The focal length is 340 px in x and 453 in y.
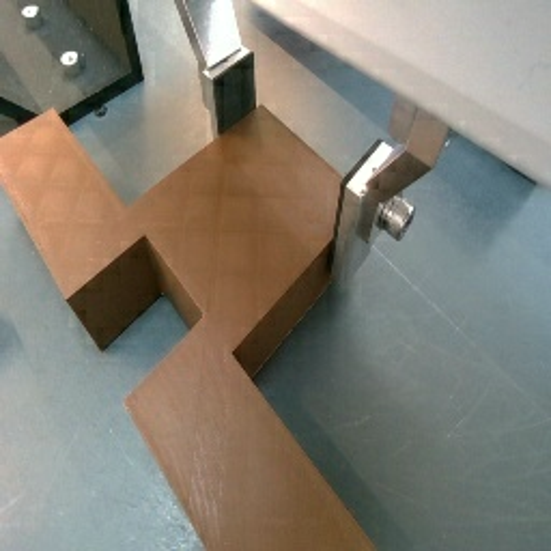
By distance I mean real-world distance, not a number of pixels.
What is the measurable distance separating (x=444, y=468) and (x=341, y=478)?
1.52 inches

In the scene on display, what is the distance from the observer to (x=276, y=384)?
0.131 metres

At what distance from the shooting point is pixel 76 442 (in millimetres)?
119

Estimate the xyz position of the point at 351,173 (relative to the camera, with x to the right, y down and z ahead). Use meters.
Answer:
(0.028, -0.026, 0.113)

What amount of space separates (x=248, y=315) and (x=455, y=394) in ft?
0.285

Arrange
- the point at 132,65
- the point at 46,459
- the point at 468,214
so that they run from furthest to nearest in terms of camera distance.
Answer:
the point at 132,65 > the point at 468,214 > the point at 46,459

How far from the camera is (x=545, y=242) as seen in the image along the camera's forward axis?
0.167 meters

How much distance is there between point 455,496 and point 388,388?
1.36 inches

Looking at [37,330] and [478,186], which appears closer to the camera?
[37,330]

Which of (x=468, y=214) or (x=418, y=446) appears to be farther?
(x=468, y=214)

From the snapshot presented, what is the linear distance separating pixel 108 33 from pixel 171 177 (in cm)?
10.6

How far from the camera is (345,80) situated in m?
0.214

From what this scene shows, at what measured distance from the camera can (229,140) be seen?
0.150m

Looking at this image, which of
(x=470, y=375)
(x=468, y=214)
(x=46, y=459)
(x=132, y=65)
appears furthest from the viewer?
(x=132, y=65)

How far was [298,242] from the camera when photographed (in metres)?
0.128

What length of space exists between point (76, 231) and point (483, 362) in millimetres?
168

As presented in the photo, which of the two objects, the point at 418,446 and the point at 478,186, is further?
the point at 478,186

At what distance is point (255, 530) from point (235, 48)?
137mm

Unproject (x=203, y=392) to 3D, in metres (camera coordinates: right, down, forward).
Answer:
(-0.020, 0.027, 0.102)

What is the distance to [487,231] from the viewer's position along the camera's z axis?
168 millimetres

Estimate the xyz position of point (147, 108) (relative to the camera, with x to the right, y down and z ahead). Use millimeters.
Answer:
(-71, -73, 194)

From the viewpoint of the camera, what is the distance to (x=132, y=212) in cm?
13.2

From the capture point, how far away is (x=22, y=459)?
4.55 inches
